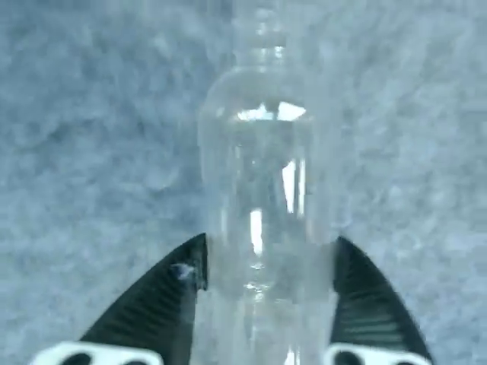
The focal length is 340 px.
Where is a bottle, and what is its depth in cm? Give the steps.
Pixel: (266, 150)
Edges: (203, 182), (331, 182)
Size in pixels = 331 - 203 = 128 px
Actual size: about 4.6 cm
Depth = focal length * actual size / size in pixels = 340 * 4.6 / 128 = 12.2 cm
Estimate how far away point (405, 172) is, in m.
0.123
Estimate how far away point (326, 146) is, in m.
0.120
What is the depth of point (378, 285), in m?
0.099
